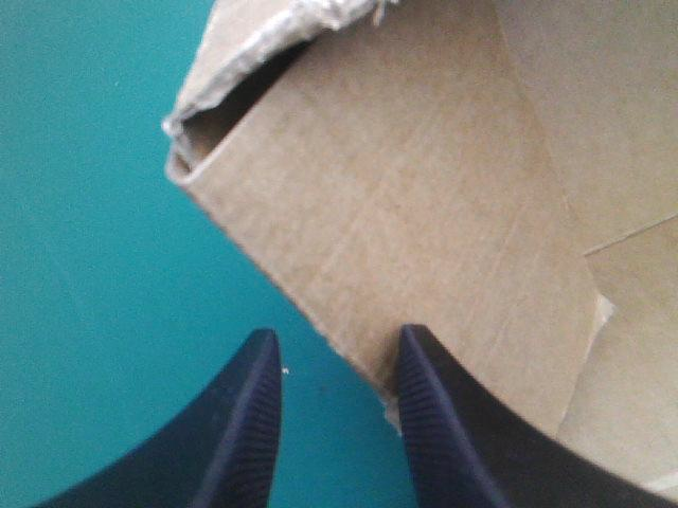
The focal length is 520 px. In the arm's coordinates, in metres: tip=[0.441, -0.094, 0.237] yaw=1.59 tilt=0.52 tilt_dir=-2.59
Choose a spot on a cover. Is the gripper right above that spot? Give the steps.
Cover: at (403, 201)
Spot straight below the gripper: (341, 365)
Error right in the picture ~ 0.013 m
Error up in the picture ~ 0.040 m
Picture right, in the arm's axes = (cos(yaw), sin(yaw)) = (cos(1.59), sin(1.59)) = (-0.019, 1.000)
Picture up, in the arm's axes = (-sin(yaw), cos(yaw)) = (-1.000, -0.019)
Move = error right * picture right + error up * picture up = 0.013 * (-0.019, 1.000) + 0.040 * (-1.000, -0.019) = (-0.040, 0.012) m
Goal = tip + move = (0.441, -0.094) + (-0.040, 0.012) = (0.401, -0.082) m
Distance to move = sqrt((-0.040)**2 + 0.012**2) = 0.042 m
Lined up (within 0.02 m)? 0.042 >= 0.02, so no
